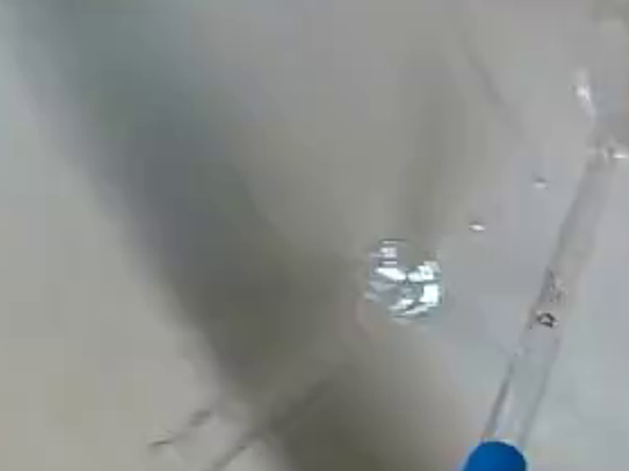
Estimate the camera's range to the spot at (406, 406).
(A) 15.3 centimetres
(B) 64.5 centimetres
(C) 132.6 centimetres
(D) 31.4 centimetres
B
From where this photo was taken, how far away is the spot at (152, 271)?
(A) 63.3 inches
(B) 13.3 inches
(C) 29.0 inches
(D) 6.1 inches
C
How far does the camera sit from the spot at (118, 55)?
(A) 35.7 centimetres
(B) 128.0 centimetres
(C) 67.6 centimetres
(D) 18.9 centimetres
C
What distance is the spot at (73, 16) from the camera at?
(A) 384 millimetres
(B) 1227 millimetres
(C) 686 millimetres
C
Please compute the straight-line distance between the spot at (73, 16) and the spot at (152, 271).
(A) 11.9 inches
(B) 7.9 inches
B
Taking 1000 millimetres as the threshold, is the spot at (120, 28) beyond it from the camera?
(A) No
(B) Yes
A
